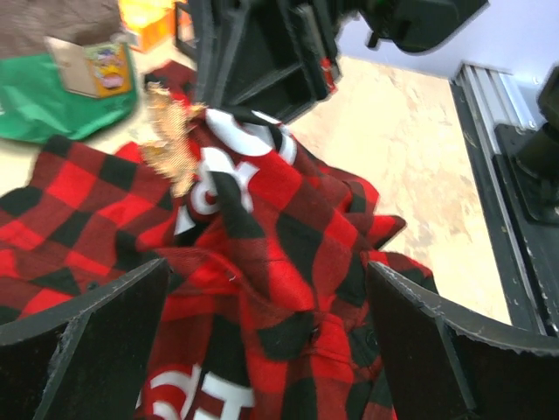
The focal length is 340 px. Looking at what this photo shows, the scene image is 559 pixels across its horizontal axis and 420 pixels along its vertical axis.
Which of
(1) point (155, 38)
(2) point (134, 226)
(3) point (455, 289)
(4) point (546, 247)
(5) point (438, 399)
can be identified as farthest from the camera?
(1) point (155, 38)

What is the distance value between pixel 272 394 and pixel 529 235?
0.397m

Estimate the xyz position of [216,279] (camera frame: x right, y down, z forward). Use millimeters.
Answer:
(-33, 32, 164)

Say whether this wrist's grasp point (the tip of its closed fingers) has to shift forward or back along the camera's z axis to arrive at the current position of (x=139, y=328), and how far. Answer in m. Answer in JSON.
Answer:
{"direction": "back", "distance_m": 0.030}

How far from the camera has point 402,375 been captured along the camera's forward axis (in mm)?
105

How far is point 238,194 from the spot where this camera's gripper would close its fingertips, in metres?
0.035

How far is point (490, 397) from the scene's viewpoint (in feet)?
0.203

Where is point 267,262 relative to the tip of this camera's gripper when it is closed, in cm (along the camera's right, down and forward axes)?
(0.1, -0.3, 0.0)

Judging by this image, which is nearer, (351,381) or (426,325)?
(426,325)

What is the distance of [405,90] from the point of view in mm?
588

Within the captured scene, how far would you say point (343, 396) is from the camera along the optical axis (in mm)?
208

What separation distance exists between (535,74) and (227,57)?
29.18 inches

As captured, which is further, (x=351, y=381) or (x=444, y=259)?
(x=444, y=259)

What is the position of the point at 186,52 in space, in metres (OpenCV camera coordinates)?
(-0.165, -0.266, 0.564)

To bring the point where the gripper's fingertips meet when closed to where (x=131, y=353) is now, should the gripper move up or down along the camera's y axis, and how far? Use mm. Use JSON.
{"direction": "down", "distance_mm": 22}

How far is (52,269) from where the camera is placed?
0.297 metres

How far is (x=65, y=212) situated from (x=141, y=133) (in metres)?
0.144

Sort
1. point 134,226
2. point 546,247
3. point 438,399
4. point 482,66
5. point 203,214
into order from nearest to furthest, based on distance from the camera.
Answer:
point 438,399, point 203,214, point 134,226, point 546,247, point 482,66

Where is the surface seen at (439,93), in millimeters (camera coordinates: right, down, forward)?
(274, -211, 598)

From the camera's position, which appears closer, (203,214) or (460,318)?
(460,318)

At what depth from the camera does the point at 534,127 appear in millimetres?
548

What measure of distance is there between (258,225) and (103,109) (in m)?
0.349

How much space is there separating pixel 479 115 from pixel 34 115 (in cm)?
63.7

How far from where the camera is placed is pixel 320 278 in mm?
219

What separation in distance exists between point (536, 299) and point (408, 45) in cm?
29.6

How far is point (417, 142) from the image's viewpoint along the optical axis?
499 millimetres

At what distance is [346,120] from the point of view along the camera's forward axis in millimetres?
508
